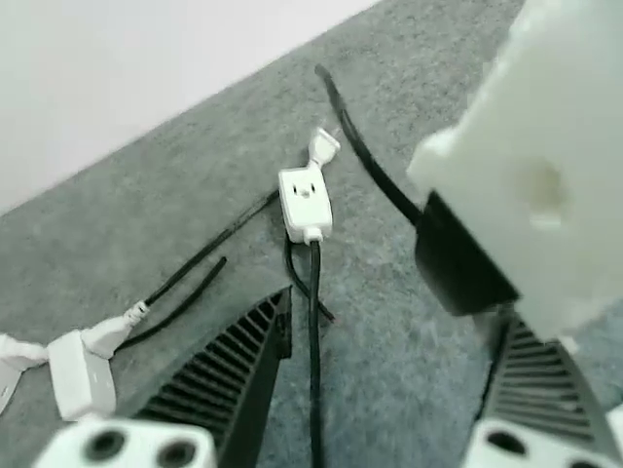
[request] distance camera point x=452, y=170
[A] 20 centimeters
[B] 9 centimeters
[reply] B
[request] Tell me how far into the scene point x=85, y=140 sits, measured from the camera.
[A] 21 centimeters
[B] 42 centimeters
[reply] B
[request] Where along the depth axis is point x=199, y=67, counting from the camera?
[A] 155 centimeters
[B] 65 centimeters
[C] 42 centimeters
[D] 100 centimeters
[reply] C
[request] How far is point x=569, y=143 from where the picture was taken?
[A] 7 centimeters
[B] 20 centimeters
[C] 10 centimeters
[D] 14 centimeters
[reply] A
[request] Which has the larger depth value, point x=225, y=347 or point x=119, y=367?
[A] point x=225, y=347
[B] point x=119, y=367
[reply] B
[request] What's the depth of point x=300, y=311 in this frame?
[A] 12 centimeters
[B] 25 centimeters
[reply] B
